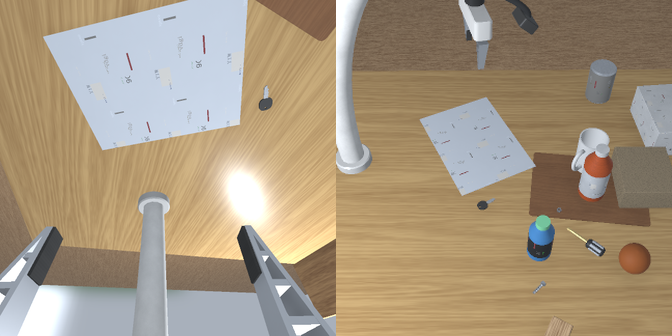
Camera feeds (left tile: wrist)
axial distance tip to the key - 29.2 centimeters
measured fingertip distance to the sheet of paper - 28.5 centimeters
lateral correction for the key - 19.8 centimeters right
